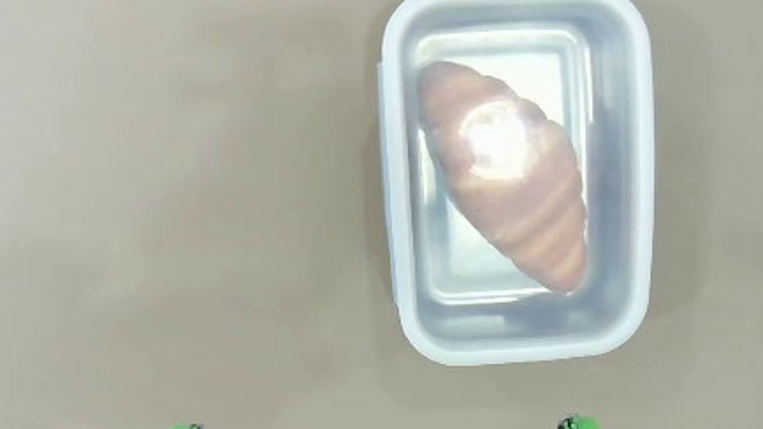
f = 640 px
Prompt: Based on real dimensions, which is larger, the bread croissant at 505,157 or the container at 566,43?
Response: the container

Prompt: Tell me the move, in the camera's own directions (left/right, up/down, forward/back), that brings the container at 566,43 to where the bread croissant at 505,157 is. Report lengths in cm.
Response: left by 4.5 centimeters, down by 7.2 centimeters and back by 2.5 centimeters

